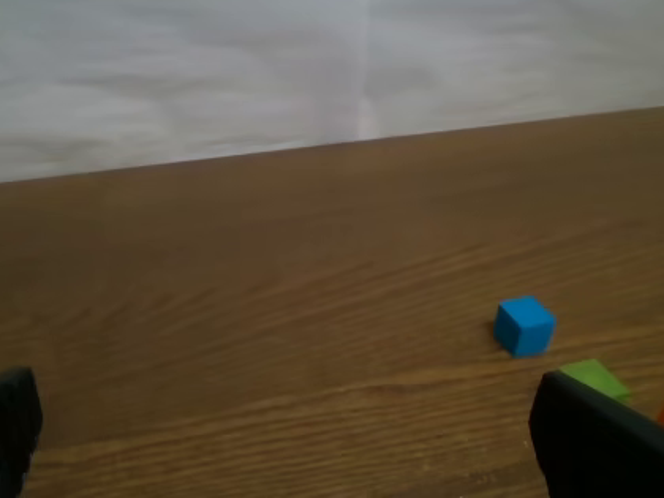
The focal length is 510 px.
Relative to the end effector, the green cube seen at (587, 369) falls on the right.
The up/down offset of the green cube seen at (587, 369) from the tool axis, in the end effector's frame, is 14.1 centimetres down.
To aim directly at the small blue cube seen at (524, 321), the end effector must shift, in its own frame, down.
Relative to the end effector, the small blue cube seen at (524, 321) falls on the right.
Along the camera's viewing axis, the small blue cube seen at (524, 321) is 33.4 centimetres out.
